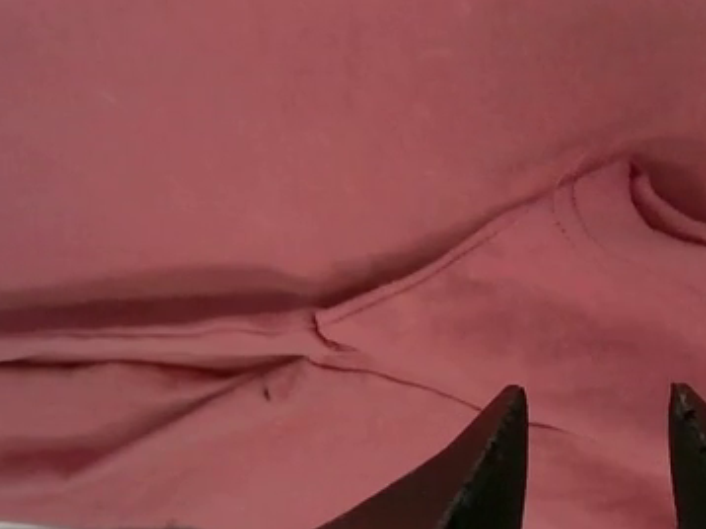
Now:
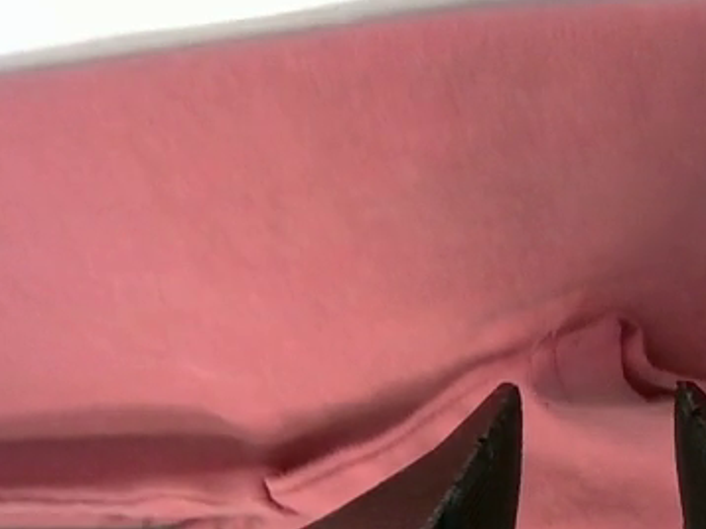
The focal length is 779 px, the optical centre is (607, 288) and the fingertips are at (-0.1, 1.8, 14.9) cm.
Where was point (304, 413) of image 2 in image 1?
[352, 264]
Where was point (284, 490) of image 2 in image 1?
[331, 321]
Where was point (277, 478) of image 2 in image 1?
[325, 311]
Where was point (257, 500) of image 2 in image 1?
[306, 330]
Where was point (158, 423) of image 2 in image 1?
[227, 279]
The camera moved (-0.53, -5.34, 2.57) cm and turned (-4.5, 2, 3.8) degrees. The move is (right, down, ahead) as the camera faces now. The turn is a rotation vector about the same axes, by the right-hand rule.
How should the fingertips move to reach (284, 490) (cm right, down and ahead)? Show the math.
Match in image 1: (331, 321)
Lens distortion: small
Without the rotation = (331, 321) rotated by (4.5, -2, -3.8) degrees = (301, 279)
Shift in y = 279 − 490 = -211 px
Pixels from centre = 279 − 288 = -9 px
Depth = (focal length × move down − pixels from centre × move ahead) / shift = (779 × (-5.34) − (-9) × 2.57) / (-211) = (-4159.86 − (-23.13)) / (-211) = -4136.73 / (-211) = 19.6 cm
Right of the camera = (x − centre x) × depth / focal length = (284 − 607) × 19.6 / 779 = -8.1 cm
Down from the camera = (y − centre y) × depth / focal length = (490 − 288) × 19.6 / 779 = 5.1 cm
Offset = (right, down, depth) − fingertips = (-8.1, 5.1, 19.6) − (-0.1, 1.8, 14.9) = (-8.0, 3.3, 4.7) cm
Would the fingertips close on that exact spot? no
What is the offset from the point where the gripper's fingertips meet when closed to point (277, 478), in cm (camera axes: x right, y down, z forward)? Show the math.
Match in image 1: (325, 311)
Lens distortion: small
Without the rotation = (325, 311) rotated by (4.5, -2, -3.8) degrees = (294, 270)
Shift in y = 270 − 478 = -208 px
Pixels from centre = 270 − 288 = -18 px
Depth = (focal length × move down − pixels from centre × move ahead) / shift = (779 × (-5.34) − (-18) × 2.57) / (-208) = (-4159.86 − (-46.26)) / (-208) = -4113.6 / (-208) = 19.8 cm
Right of the camera = (x − centre x) × depth / focal length = (277 − 607) × 19.8 / 779 = -8.4 cm
Down from the camera = (y − centre y) × depth / focal length = (478 − 288) × 19.8 / 779 = 4.8 cm
Offset = (right, down, depth) − fingertips = (-8.4, 4.8, 19.8) − (-0.1, 1.8, 14.9) = (-8.3, 3.0, 4.9) cm
Would the fingertips close on that exact spot? no
